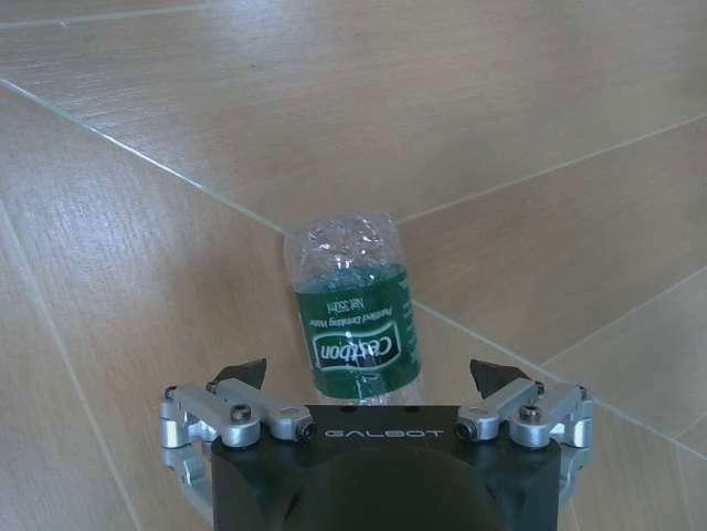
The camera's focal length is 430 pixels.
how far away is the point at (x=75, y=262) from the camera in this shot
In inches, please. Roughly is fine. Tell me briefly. Looking through the camera, the point at (x=75, y=262) is about 8 in away.
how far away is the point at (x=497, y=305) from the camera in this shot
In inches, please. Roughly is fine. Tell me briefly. Looking through the camera, the point at (x=497, y=305) is about 12 in away.
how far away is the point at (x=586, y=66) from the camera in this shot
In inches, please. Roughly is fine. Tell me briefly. Looking through the camera, the point at (x=586, y=66) is about 13 in away.
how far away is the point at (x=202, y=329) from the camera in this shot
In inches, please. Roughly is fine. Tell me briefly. Looking through the camera, the point at (x=202, y=329) is about 9 in away.
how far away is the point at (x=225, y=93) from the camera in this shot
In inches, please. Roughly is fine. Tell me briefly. Looking through the camera, the point at (x=225, y=93) is about 9 in away.
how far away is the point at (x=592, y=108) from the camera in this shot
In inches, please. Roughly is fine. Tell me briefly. Looking through the camera, the point at (x=592, y=108) is about 14 in away.
